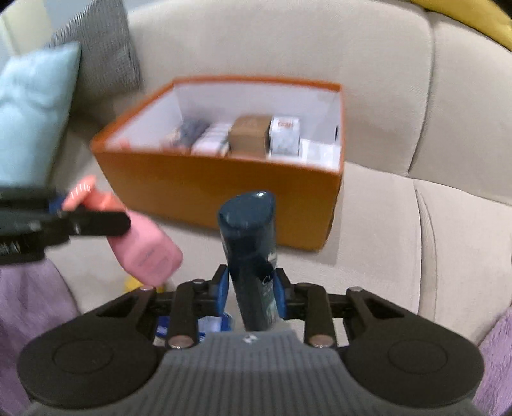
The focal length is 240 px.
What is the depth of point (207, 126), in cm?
40.8
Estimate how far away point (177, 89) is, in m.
0.366
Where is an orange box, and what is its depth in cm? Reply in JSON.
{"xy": [171, 184], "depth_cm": 23.6}
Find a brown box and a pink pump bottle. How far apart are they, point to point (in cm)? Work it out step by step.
Brown box: at (248, 138), depth ≈ 34.2 cm
Pink pump bottle: at (144, 252), depth ≈ 15.4 cm
Offset in the image plane ≈ 16.0 cm
Depth offset = 34.2 - 15.4 = 18.8 cm
Total distance = sqrt(offset in the image plane^2 + depth offset^2) = sqrt(16.0^2 + 18.8^2) = 24.7 cm
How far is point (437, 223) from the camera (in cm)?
25.3
